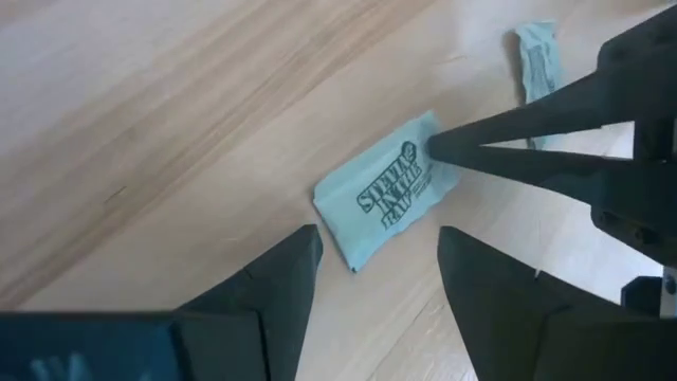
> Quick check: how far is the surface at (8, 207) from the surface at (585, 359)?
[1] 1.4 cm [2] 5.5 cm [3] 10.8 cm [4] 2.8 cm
3
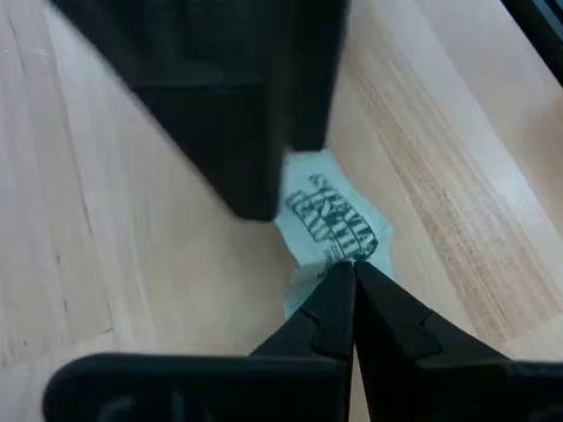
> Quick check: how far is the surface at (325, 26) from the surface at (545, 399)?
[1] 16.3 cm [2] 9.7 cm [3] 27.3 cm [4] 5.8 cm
2
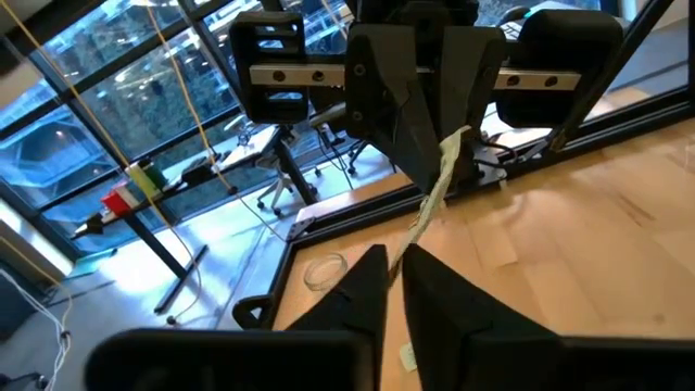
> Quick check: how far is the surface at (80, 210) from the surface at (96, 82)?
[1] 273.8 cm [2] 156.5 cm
2
